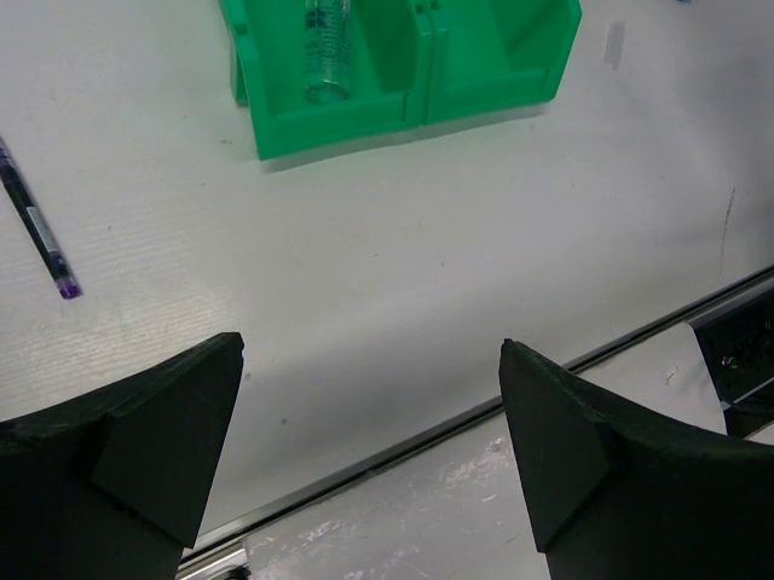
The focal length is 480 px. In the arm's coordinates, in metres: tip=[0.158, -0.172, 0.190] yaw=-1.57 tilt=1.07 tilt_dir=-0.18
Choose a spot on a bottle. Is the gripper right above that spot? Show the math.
Bottle: pixel (327, 35)
Where the gripper would land: (293, 359)
Offset right in the image ≈ 0.009 m
Offset up in the image ≈ 0.221 m
Image right, in the arm's axes = (cos(yaw), sin(yaw)) = (cos(-1.57), sin(-1.57)) = (0.001, -1.000)
Image up, in the arm's axes = (-sin(yaw), cos(yaw)) = (1.000, 0.001)
Move = offset right × image right + offset up × image up = 0.009 × (0.001, -1.000) + 0.221 × (1.000, 0.001) = (0.221, -0.009) m
Goal = tip + move = (0.158, -0.172) + (0.221, -0.009) = (0.379, -0.181) m
Distance to move = √(0.221² + (-0.009)²) = 0.221 m
Lined up (within 0.02 m)? 0.221 ≥ 0.02, so no
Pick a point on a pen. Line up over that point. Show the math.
Pen: pixel (33, 220)
Where the gripper would land: (293, 359)
Offset right in the image ≈ -0.159 m
Offset up in the image ≈ 0.078 m
Image right, in the arm's axes = (cos(yaw), sin(yaw)) = (cos(-1.57), sin(-1.57)) = (0.001, -1.000)
Image up, in the arm's axes = (-sin(yaw), cos(yaw)) = (1.000, 0.001)
Move = offset right × image right + offset up × image up = -0.159 × (0.001, -1.000) + 0.078 × (1.000, 0.001) = (0.078, 0.159) m
Goal = tip + move = (0.158, -0.172) + (0.078, 0.159) = (0.236, -0.013) m
Distance to move = √(0.078² + 0.159²) = 0.177 m
Lined up to begin with (within 0.02 m)? 0.177 ≥ 0.02, so no
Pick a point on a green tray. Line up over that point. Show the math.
Green tray: pixel (433, 61)
Where the gripper would land: (293, 359)
Offset right in the image ≈ 0.071 m
Offset up in the image ≈ 0.190 m
Image right, in the arm's axes = (cos(yaw), sin(yaw)) = (cos(-1.57), sin(-1.57)) = (0.001, -1.000)
Image up, in the arm's axes = (-sin(yaw), cos(yaw)) = (1.000, 0.001)
Move = offset right × image right + offset up × image up = 0.071 × (0.001, -1.000) + 0.190 × (1.000, 0.001) = (0.190, -0.071) m
Goal = tip + move = (0.158, -0.172) + (0.190, -0.071) = (0.348, -0.243) m
Distance to move = √(0.190² + (-0.071)²) = 0.203 m
Lined up to begin with (within 0.02 m)? 0.203 ≥ 0.02, so no
